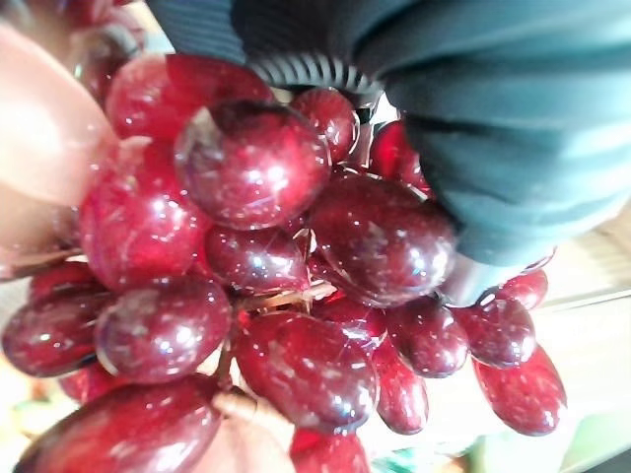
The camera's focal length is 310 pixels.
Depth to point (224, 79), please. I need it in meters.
0.070 m.
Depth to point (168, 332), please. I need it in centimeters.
6.3 cm.
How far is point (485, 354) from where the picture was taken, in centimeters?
8.8 cm.
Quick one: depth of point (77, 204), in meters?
0.066 m.
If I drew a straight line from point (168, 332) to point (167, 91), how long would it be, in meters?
0.052 m.
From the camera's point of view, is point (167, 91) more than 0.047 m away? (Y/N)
Y.
